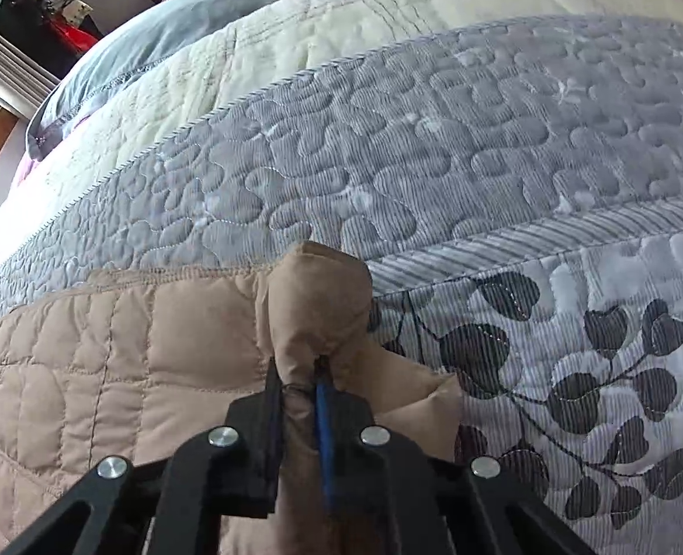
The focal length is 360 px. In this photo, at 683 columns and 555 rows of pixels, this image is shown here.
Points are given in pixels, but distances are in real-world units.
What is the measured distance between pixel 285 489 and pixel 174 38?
74.7 cm

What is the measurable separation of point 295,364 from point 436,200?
9.9cm

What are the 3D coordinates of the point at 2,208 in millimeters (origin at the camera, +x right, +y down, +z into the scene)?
(-727, -158, 503)

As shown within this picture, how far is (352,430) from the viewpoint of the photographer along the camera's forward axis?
0.079 metres

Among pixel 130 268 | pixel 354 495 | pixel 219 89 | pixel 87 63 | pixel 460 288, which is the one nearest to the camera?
pixel 354 495

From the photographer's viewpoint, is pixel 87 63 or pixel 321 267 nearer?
pixel 321 267

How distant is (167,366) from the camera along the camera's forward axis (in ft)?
0.457

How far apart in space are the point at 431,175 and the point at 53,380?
0.741 feet

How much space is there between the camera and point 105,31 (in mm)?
1552

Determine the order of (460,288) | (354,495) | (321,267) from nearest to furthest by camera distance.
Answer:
(354,495), (321,267), (460,288)

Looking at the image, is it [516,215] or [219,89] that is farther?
[219,89]

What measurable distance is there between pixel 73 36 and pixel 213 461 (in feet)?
7.431

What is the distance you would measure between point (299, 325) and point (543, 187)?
12.2 cm

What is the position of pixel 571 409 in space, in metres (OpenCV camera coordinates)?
(0.086, 0.047, 0.106)

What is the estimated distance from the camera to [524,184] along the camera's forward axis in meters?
0.143

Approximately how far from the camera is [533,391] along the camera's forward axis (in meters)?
0.114

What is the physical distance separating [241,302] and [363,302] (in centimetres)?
6.9

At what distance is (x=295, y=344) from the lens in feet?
0.332

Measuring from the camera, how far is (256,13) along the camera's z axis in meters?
0.321

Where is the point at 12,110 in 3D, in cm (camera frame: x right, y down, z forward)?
(-157.8, -85.0, 104.7)

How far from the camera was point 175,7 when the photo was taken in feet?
1.739

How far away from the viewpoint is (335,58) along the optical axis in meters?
0.222
